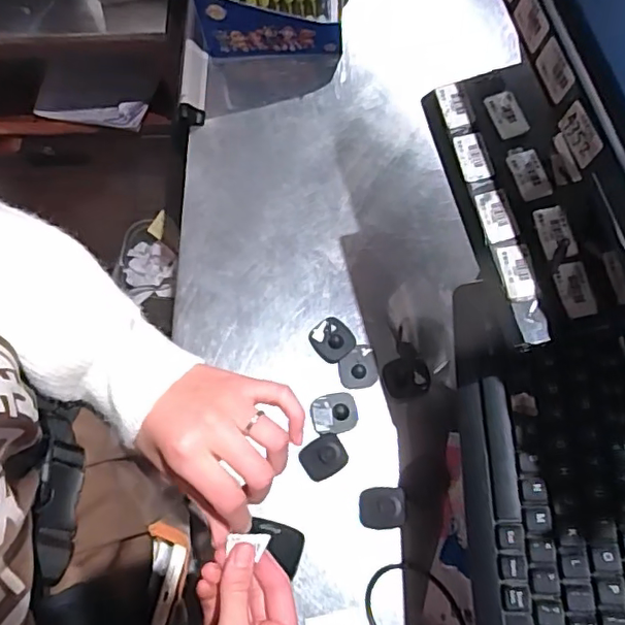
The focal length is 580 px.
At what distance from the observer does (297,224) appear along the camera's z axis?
671 mm

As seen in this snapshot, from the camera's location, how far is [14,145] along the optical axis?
3.213 feet

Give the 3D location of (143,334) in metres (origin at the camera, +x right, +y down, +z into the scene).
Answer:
(-0.114, 0.015, 0.391)

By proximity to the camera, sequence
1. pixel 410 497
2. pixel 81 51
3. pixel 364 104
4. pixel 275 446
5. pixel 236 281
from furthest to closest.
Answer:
pixel 81 51 > pixel 364 104 > pixel 236 281 > pixel 410 497 > pixel 275 446

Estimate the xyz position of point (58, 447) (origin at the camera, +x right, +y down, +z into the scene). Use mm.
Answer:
(-160, 85, 363)

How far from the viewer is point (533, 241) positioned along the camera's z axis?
1.219ft

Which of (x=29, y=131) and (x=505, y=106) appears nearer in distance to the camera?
(x=505, y=106)

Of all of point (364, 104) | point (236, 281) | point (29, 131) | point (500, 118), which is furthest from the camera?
point (29, 131)

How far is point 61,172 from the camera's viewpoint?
1.10 metres

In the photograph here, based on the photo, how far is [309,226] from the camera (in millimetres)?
668

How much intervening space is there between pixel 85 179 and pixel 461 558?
3.187 ft

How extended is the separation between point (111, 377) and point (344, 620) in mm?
336

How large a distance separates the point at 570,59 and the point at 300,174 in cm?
41.6

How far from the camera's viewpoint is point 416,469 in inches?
22.74

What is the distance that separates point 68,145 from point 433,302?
0.76 meters

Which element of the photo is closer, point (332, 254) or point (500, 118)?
point (500, 118)

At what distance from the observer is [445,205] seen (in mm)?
669

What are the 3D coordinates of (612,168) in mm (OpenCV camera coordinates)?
(150, -72, 289)

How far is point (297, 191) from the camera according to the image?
0.68 metres

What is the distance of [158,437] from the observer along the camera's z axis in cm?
34.7

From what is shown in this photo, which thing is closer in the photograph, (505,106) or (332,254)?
(505,106)

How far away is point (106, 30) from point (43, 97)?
0.20 meters
